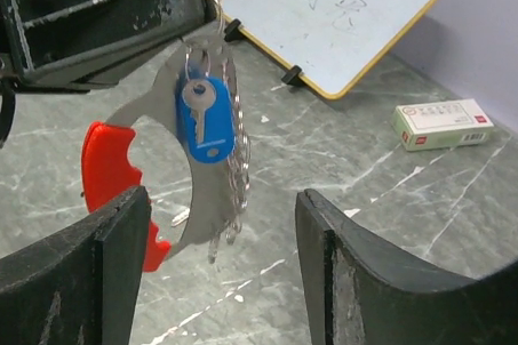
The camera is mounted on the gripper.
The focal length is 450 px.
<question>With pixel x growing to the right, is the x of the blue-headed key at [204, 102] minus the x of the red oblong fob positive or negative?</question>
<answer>Positive</answer>
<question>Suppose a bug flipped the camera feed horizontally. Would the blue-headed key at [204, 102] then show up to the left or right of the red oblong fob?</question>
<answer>Left</answer>
